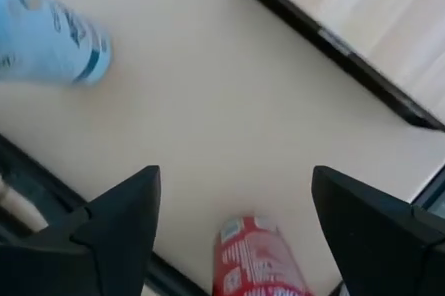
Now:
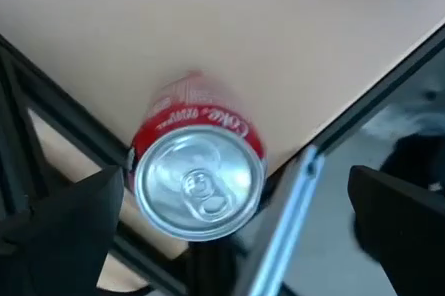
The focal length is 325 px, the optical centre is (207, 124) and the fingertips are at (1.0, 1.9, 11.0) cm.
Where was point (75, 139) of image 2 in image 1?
[157, 288]
